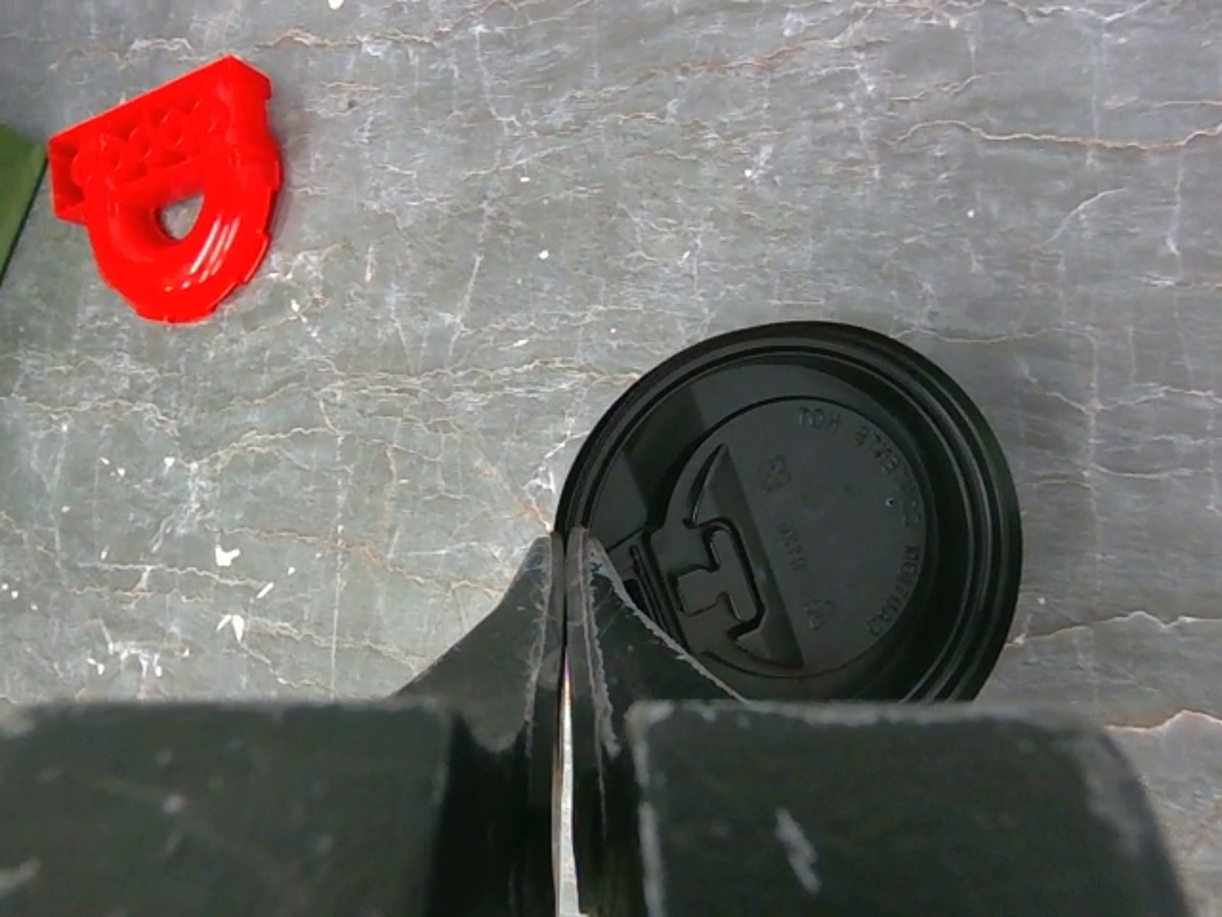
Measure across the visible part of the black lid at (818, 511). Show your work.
Actual span ~ 8.7 cm
Opposite edges: (558, 511), (1016, 511)
Apparent span = 1016 - 558 = 458 px
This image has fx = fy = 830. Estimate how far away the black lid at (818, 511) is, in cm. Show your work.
Depth = focal length * actual span / apparent span = 830 * 8.7 / 458 = 15.8 cm
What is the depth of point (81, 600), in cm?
32.1
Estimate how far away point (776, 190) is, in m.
0.223
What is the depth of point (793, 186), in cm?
22.1
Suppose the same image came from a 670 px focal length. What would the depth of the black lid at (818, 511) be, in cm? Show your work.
Depth = focal length * actual span / apparent span = 670 * 8.7 / 458 = 12.7 cm
